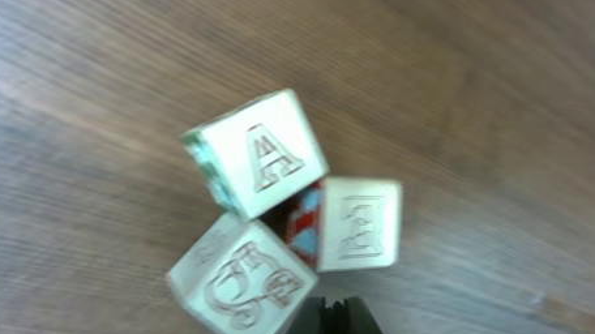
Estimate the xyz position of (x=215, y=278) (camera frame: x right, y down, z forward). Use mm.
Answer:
(-23, 31, 121)

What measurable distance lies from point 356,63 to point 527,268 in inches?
5.89

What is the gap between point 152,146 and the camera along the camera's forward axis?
0.470 feet

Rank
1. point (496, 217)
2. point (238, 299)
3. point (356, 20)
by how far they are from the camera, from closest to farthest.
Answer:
point (238, 299), point (356, 20), point (496, 217)

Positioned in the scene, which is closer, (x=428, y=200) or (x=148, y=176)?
(x=148, y=176)

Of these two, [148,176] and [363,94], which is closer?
[148,176]

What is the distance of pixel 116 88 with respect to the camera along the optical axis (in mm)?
139

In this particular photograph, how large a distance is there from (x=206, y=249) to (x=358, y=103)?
3.30 inches

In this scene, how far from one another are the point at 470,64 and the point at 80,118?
0.17 m

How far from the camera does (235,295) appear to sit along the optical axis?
4.87 inches

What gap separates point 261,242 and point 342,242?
28 millimetres

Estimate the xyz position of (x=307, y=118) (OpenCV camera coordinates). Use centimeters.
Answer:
(0.4, -1.9, 16.5)

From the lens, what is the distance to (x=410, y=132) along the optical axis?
185 millimetres

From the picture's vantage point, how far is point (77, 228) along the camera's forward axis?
13.6 cm

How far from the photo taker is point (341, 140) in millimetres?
171

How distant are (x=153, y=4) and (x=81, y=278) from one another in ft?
0.29

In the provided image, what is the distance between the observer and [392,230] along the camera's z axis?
14.6 cm

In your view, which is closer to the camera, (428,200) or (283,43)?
(283,43)

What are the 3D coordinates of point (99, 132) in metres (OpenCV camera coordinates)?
(-0.061, -0.011, 0.137)

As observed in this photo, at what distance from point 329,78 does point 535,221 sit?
14.6cm

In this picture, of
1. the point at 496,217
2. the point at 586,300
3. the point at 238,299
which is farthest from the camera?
the point at 586,300

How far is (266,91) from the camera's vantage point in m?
0.16

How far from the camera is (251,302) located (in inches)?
4.94
